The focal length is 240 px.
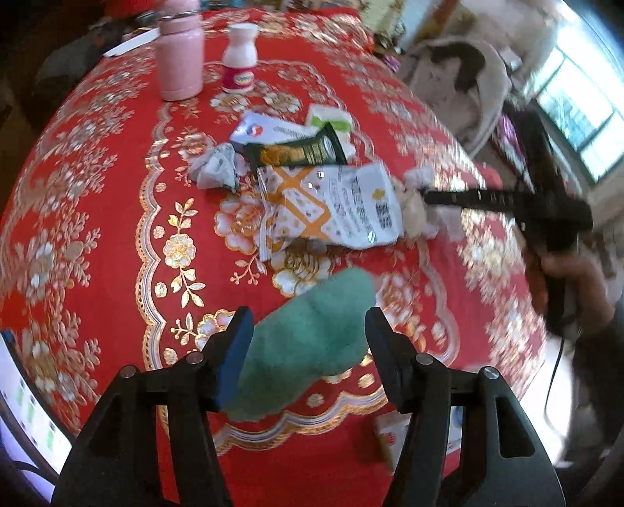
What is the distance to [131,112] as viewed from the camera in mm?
232

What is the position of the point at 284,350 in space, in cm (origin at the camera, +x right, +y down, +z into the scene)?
(-1.4, 5.7, 13.5)

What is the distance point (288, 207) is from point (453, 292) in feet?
0.65

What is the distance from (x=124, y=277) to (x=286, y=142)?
0.618ft

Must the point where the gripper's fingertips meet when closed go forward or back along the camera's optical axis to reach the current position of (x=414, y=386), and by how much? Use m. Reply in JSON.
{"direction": "back", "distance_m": 0.064}

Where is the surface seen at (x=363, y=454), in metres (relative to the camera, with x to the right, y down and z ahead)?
(0.045, 0.163, 0.142)

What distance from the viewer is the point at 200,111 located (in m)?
0.25

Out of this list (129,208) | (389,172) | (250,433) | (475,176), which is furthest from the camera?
(475,176)

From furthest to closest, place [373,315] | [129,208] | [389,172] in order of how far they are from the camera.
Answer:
1. [389,172]
2. [129,208]
3. [373,315]

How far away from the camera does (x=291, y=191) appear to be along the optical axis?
18.5cm

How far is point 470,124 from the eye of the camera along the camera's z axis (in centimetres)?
63.0

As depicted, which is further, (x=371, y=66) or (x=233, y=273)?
(x=371, y=66)

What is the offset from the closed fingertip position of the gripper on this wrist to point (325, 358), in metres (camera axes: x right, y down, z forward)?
(0.011, 0.029, 0.007)

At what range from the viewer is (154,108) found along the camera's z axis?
0.24 metres

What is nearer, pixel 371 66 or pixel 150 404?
pixel 150 404

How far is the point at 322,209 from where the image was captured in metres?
0.19

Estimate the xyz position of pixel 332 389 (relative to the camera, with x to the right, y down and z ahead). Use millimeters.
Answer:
(18, 102, 163)

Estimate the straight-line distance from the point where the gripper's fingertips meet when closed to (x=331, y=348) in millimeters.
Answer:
28

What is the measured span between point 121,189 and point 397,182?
28.2 cm

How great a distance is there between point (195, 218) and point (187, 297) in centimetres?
7.1

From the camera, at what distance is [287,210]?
170mm

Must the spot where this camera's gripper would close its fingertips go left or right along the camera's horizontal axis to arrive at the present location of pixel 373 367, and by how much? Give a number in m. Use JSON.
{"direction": "right", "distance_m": 0.054}

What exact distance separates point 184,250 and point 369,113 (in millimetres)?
344

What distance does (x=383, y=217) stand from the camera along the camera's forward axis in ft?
0.68

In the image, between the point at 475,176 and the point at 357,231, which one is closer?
the point at 357,231

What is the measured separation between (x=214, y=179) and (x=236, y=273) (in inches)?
3.14

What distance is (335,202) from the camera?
205mm
